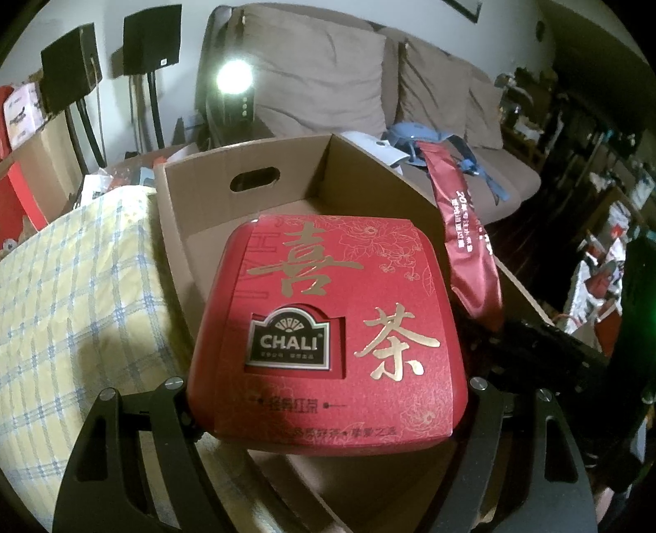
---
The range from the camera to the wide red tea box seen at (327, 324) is 6.0cm.
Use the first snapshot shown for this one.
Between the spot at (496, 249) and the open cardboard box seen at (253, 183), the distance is 140.5cm.
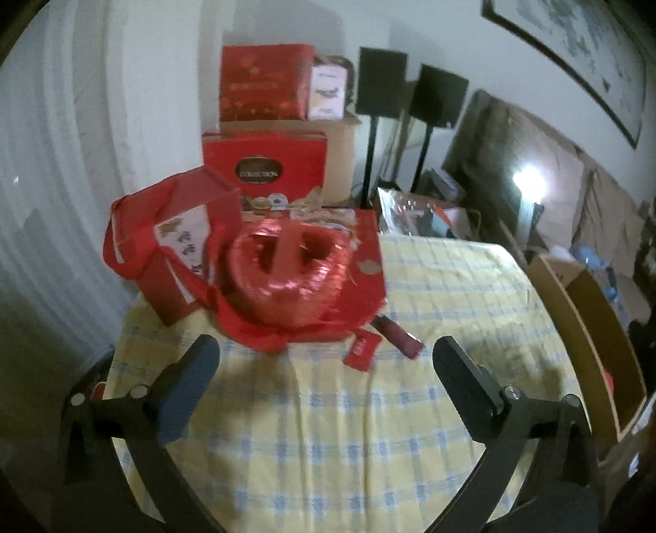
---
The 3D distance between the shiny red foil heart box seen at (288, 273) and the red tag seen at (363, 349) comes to 11.0cm.
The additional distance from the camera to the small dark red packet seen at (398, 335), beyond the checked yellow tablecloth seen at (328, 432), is 7.8cm.
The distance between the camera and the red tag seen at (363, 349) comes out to 24.3cm.
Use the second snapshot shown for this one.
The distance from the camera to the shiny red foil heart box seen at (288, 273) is 19.7cm.
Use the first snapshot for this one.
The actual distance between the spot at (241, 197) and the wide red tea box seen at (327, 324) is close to 30.1cm.
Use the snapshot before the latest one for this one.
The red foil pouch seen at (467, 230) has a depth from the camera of 15.1cm.
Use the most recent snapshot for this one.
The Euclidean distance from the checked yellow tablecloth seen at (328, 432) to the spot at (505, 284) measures 34.4cm.
